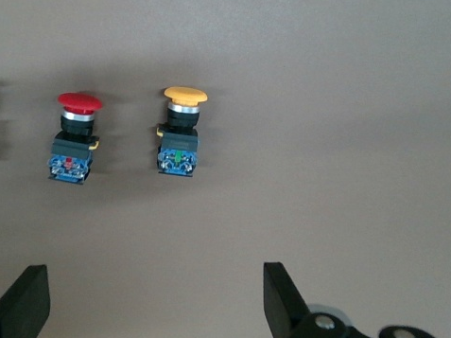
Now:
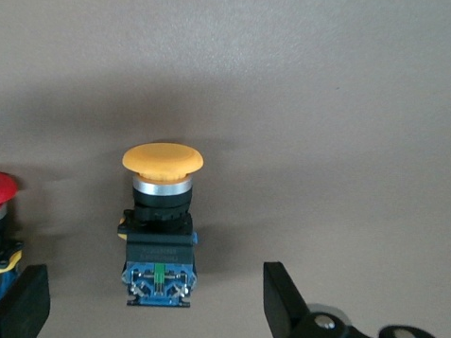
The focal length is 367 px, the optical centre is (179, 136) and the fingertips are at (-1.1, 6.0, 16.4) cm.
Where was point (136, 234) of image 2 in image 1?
[167, 133]
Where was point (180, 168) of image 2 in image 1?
[196, 98]
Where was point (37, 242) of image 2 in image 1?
[105, 139]
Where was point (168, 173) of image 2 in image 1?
[190, 100]
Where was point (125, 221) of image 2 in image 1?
[160, 127]
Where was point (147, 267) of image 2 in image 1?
[171, 152]
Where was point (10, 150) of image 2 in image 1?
[96, 84]
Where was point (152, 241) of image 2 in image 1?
[176, 138]
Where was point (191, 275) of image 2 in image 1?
[195, 158]
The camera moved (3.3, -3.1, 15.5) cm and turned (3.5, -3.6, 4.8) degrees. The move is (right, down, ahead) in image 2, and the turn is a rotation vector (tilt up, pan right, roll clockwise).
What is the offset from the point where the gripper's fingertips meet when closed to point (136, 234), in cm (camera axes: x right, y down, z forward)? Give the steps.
In image 1: (167, 133)
Lens distortion: small
Without the rotation = (167, 133) rotated by (-3.5, 3.6, -4.8) degrees = (191, 155)
Disparity in y = 155 - 234 = -79 px
Pixels from centre = 155 - 136 = 19 px
Depth = (focal length × move down - pixels from centre × move ahead) / disparity = (367 × (-3.1) - 19 × 15.5) / (-79) = (-1137.7 - 294.5) / (-79) = -1432.2 / (-79) = 18.1 cm
Right of the camera = (x - centre x) × depth / focal length = (136 - 179) × 18.1 / 367 = -2.1 cm
Down from the camera = (y - centre y) × depth / focal length = (234 - 136) × 18.1 / 367 = 4.8 cm
Offset = (right, down, depth) - fingertips = (-2.1, 4.8, 18.1) - (-1.1, 6.0, 16.4) = (-1.0, -1.2, 1.7) cm
If I closed now, would that point be between the fingertips? no
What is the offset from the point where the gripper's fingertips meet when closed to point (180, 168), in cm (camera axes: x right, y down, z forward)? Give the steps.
In image 1: (196, 98)
Lens distortion: small
Without the rotation = (196, 98) rotated by (-3.5, 3.6, -4.8) degrees = (217, 118)
Disparity in y = 118 - 168 = -50 px
Pixels from centre = 118 - 136 = -18 px
Depth = (focal length × move down - pixels from centre × move ahead) / disparity = (367 × (-3.1) - (-18) × 15.5) / (-50) = (-1137.7 - (-279)) / (-50) = -858.7 / (-50) = 17.2 cm
Right of the camera = (x - centre x) × depth / focal length = (180 - 179) × 17.2 / 367 = 0.0 cm
Down from the camera = (y - centre y) × depth / focal length = (168 - 136) × 17.2 / 367 = 1.5 cm
Offset = (right, down, depth) - fingertips = (0.0, 1.5, 17.2) - (-1.1, 6.0, 16.4) = (1.1, -4.5, 0.8) cm
If I closed now, would that point be between the fingertips? no
